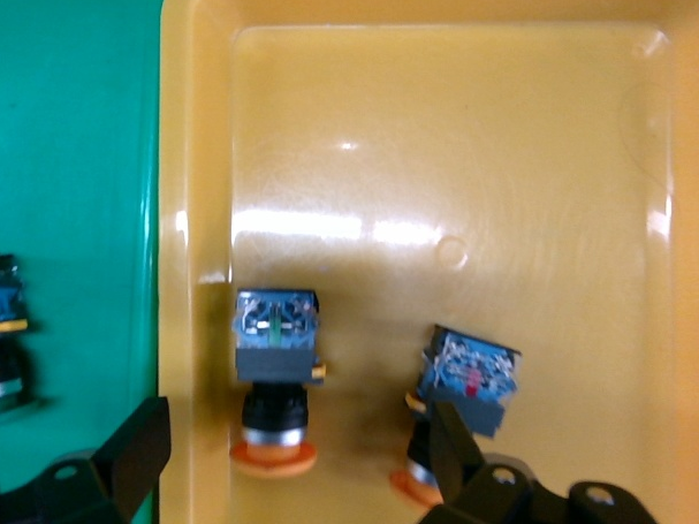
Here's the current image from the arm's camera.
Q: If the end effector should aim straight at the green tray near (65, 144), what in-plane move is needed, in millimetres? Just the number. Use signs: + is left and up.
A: (120, 104)
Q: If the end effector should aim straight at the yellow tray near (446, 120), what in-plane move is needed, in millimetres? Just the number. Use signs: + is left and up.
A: (-67, 116)
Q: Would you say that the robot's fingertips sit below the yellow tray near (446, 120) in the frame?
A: yes
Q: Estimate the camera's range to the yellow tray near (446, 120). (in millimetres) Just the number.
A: 218
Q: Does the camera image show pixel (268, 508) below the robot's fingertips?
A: yes
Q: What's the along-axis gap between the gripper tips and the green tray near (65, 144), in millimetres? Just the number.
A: 66
